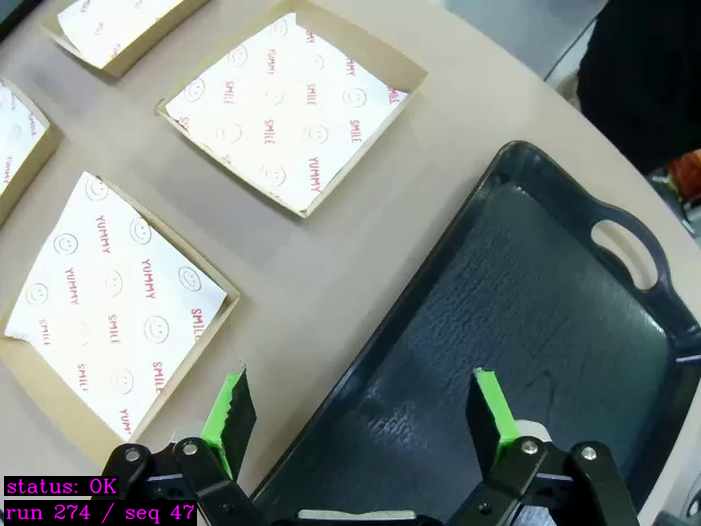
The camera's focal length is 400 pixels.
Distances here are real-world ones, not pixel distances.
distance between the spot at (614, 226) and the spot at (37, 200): 46.9 centimetres
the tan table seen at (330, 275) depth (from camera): 25.1 centimetres
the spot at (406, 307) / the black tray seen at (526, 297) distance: 9.3 centimetres
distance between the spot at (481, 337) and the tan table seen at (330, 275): 10.9 centimetres
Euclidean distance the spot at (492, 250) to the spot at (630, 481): 24.5 centimetres
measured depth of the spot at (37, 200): 23.1 centimetres
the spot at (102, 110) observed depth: 24.9 centimetres
